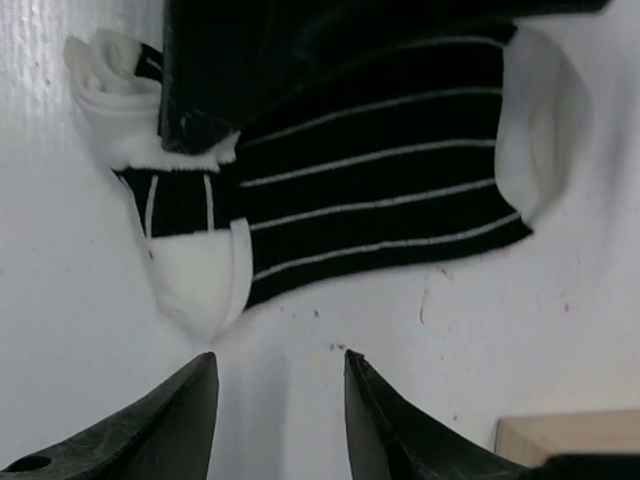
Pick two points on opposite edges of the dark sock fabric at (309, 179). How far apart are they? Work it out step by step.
True size ≈ 13.1 cm
Edge pixels: (141, 218), (494, 137)
Size in the image = sqrt((494 - 141)^2 + (218 - 137)^2) = 362 px
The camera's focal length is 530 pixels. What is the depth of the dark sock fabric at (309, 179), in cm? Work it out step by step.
Depth = focal length * true size / size in the image = 530 * 13.1 / 362 = 19.2 cm
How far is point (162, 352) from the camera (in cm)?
19.0
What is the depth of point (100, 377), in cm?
18.7
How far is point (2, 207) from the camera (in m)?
0.170
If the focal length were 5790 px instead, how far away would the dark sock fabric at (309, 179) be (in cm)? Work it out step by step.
Depth = focal length * true size / size in the image = 5790 * 13.1 / 362 = 209.5 cm
